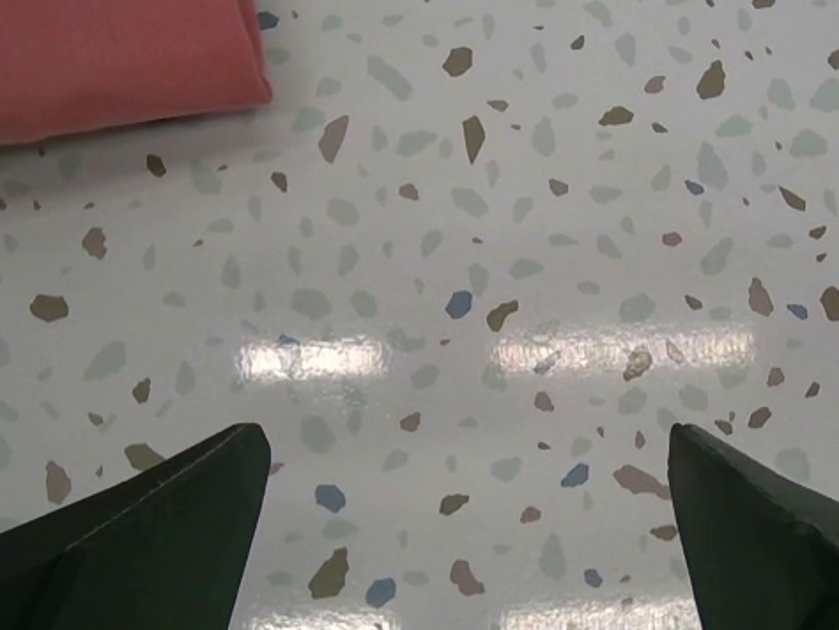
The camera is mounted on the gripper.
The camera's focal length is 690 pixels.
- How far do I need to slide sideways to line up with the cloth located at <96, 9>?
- Just about 16.3 cm left.
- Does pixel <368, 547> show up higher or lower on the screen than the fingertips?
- In the picture, pixel <368, 547> appears lower than the fingertips.
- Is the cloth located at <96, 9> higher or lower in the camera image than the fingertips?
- In the camera image, the cloth located at <96, 9> appears higher than the fingertips.
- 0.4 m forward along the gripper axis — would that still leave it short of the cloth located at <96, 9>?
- No
